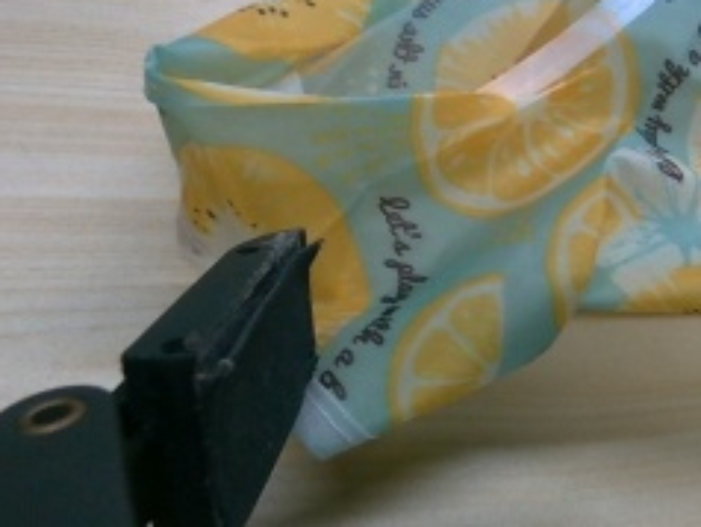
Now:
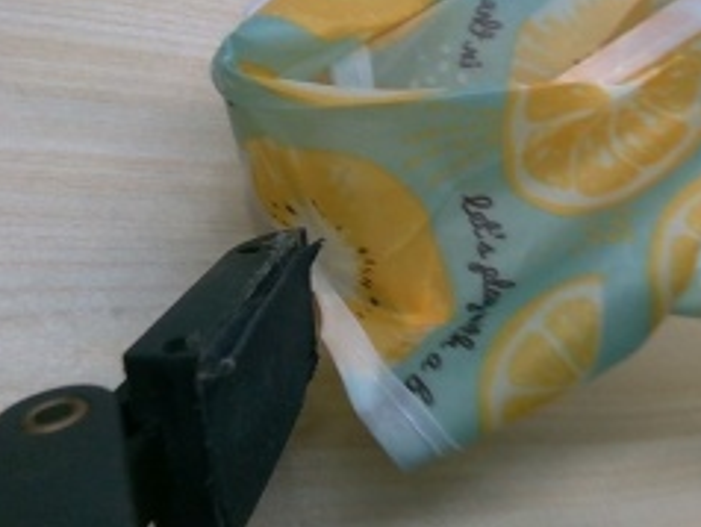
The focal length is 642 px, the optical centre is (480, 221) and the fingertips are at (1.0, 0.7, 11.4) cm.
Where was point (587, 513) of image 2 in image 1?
[543, 511]
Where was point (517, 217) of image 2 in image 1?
[433, 219]
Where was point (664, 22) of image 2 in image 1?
[569, 39]
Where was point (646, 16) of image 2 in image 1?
[556, 34]
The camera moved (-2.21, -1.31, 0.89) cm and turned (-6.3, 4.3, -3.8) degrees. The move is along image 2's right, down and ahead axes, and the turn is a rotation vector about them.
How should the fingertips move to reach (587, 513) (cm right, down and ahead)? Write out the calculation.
Same point in image 1: (543, 511)
Lens distortion: small
Without the rotation = (543, 511) rotated by (6.3, -4.3, 3.8) degrees = (477, 431)
Shift in x = 477 - 587 = -110 px
Pixels from centre = 477 - 480 = -3 px
Depth = (focal length * move right - pixels from centre * move ahead) / shift = (642 * (-2.21) - (-3) * 0.89) / (-110) = (-1418.82 - (-2.67)) / (-110) = -1416.15 / (-110) = 12.9 cm
Right of the camera = (x - centre x) * depth / focal length = (587 - 480) * 12.9 / 642 = 2.1 cm
Down from the camera = (y - centre y) * depth / focal length = (513 - 221) * 12.9 / 642 = 5.9 cm
From the fingertips = (right, down, depth) - fingertips = (2.1, 5.9, 12.9) - (1.0, 0.7, 11.4) = (1.1, 5.2, 1.5) cm
Between the fingers? no
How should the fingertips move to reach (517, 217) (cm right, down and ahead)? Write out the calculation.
Same point in image 1: (433, 219)
Lens distortion: small
Without the rotation = (433, 219) rotated by (6.3, -4.3, 3.8) degrees = (386, 143)
Shift in x = 386 - 517 = -131 px
Pixels from centre = 386 - 480 = -94 px
Depth = (focal length * move right - pixels from centre * move ahead) / shift = (642 * (-2.21) - (-94) * 0.89) / (-131) = (-1418.82 - (-83.66)) / (-131) = -1335.16 / (-131) = 10.2 cm
Right of the camera = (x - centre x) * depth / focal length = (517 - 480) * 10.2 / 642 = 0.6 cm
Down from the camera = (y - centre y) * depth / focal length = (217 - 221) * 10.2 / 642 = -0.1 cm
From the fingertips = (right, down, depth) - fingertips = (0.6, -0.1, 10.2) - (1.0, 0.7, 11.4) = (-0.4, -0.8, -1.2) cm
Between the fingers? maybe
